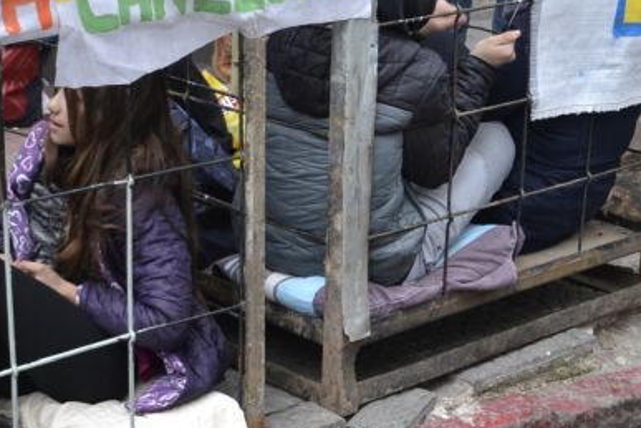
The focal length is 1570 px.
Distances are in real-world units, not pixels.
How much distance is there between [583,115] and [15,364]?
6.40ft

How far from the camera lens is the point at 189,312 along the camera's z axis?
3964mm

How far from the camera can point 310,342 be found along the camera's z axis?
4.64 meters

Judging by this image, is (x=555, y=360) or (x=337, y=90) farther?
(x=555, y=360)

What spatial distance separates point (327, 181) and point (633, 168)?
1334 millimetres

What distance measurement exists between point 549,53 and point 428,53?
1.32ft

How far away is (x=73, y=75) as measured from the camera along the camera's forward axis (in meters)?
3.48

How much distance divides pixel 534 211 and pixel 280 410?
1.05 m

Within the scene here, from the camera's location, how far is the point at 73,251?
3.96m

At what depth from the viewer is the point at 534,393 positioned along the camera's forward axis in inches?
184

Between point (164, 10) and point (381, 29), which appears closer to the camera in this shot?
point (164, 10)

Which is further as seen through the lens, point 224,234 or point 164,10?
point 224,234

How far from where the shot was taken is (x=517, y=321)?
16.3 ft

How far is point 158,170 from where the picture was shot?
3902 millimetres

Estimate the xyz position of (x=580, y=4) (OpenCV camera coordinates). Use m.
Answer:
(0.74, -0.59, 4.44)

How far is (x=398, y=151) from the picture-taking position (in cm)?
428

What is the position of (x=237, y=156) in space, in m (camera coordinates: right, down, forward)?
(-0.21, -0.15, 4.00)

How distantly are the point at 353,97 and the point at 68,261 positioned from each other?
33.1 inches

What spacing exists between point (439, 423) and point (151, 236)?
1.04 m

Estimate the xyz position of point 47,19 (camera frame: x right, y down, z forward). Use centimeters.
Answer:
(-59, -42, 336)

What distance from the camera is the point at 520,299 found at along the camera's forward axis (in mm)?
5169
